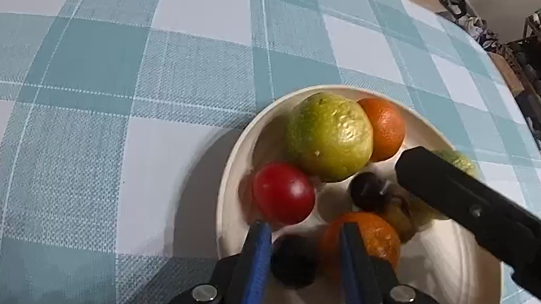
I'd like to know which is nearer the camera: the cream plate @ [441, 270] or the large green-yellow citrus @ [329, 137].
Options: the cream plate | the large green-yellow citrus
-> the large green-yellow citrus
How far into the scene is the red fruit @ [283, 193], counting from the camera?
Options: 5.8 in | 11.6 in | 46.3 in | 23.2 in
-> 5.8 in
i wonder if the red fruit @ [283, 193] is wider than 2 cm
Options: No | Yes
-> Yes
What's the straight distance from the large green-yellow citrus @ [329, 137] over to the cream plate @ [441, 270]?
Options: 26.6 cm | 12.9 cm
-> 12.9 cm
